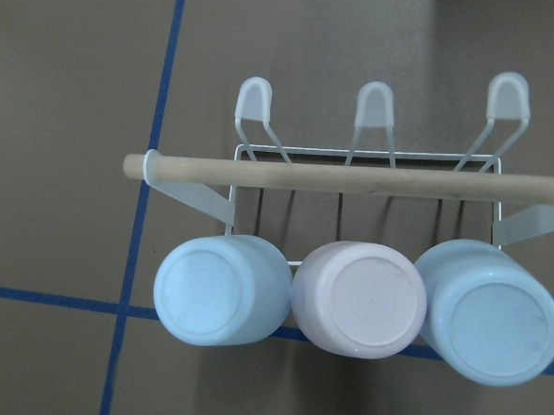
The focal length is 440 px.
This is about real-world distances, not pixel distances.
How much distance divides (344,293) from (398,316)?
2.9 centimetres

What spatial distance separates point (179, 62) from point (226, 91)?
6.1 centimetres

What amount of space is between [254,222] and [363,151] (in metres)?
0.117

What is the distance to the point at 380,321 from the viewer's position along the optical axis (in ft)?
0.702

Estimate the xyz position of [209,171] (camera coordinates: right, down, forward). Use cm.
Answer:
(-3.5, -1.9, 23.0)

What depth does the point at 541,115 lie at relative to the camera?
1.224 ft

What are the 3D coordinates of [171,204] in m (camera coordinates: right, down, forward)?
(-0.100, -0.003, 0.417)

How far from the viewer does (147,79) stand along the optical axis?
0.447 metres

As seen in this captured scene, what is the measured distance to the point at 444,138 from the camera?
384mm

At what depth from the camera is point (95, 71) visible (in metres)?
0.460

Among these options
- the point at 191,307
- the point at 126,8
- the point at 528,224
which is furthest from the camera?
the point at 126,8

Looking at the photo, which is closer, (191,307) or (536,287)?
(536,287)

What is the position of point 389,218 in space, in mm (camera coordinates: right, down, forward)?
(98, 9, 379)

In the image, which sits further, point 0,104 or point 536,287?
point 0,104

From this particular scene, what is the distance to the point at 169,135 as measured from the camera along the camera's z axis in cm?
43.1

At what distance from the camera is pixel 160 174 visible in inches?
9.28

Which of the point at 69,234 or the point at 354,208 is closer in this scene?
the point at 354,208

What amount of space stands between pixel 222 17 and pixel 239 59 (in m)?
0.052

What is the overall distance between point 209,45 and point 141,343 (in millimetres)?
295

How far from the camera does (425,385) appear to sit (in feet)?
1.144

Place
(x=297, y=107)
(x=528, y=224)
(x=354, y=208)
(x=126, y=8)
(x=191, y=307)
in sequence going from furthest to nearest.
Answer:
(x=126, y=8) → (x=297, y=107) → (x=354, y=208) → (x=528, y=224) → (x=191, y=307)

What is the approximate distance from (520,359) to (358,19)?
0.337 metres

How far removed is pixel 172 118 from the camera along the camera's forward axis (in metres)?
0.434
